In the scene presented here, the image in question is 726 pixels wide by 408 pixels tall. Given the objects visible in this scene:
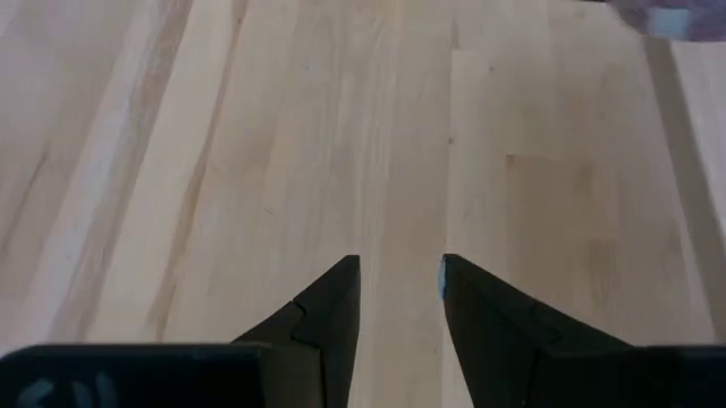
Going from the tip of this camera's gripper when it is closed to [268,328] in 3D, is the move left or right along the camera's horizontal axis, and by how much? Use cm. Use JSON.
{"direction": "left", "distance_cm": 2.7}

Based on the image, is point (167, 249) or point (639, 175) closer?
point (167, 249)

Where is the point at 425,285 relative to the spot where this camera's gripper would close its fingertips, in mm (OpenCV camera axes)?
(33, 37, 154)

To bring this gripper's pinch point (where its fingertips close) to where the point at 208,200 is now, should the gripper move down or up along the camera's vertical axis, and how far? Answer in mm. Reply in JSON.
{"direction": "up", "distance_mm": 24}

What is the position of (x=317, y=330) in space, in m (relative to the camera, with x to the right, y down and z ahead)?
(-0.008, 0.021, 0.062)

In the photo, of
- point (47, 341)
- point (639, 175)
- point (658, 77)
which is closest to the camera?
point (47, 341)

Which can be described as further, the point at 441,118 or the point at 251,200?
the point at 441,118

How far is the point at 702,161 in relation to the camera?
1.023 feet

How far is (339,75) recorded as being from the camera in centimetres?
31.1

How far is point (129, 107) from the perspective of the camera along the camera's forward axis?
11.35 inches

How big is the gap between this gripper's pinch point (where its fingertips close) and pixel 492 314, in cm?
4.0

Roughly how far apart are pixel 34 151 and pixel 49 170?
0.020 metres

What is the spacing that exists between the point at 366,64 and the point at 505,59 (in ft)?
0.412

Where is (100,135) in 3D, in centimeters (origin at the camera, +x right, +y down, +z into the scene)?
(-20.2, -5.5, 27.9)

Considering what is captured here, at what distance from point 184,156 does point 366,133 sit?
0.465 feet

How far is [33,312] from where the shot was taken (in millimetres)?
239

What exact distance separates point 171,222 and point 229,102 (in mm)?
105

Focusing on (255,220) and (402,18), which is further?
(402,18)

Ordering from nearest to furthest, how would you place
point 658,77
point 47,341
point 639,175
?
1. point 47,341
2. point 639,175
3. point 658,77

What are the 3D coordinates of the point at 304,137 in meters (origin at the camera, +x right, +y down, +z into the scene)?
(-0.047, -0.055, 0.291)

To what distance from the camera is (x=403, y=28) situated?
1.087 feet

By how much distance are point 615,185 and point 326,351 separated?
1.052ft

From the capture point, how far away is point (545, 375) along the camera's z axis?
0.184 ft

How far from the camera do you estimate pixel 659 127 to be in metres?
0.319

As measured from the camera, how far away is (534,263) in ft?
0.898

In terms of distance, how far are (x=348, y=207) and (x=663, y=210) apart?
254 millimetres

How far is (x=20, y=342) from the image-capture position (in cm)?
23.3
